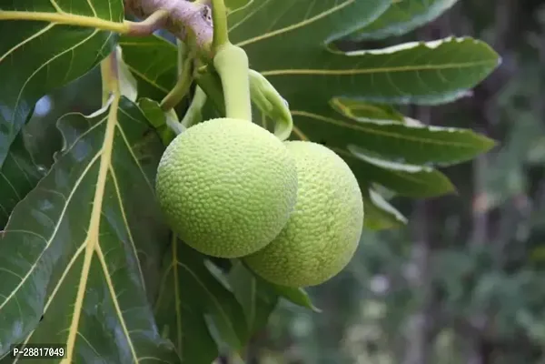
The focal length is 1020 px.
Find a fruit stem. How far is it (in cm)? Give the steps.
Pixel: (234, 81)
Edge pixels: (227, 43), (242, 119)
Span in the image = sqrt((242 - 227)**2 + (119 - 43)**2) = 77 px
True span ~ 7.1 cm
Depth = focal length * true span / span in the image = 1020 * 7.1 / 77 = 94.1 cm
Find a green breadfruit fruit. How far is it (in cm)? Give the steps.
Pixel: (315, 221)
Edge pixels: (293, 285), (337, 156)
Span in the image = sqrt((337 - 293)**2 + (285 - 156)**2) = 136 px
True span ~ 12.6 cm
Depth = focal length * true span / span in the image = 1020 * 12.6 / 136 = 94.5 cm
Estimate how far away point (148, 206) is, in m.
1.017
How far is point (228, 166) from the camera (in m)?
0.867
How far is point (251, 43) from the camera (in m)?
1.104
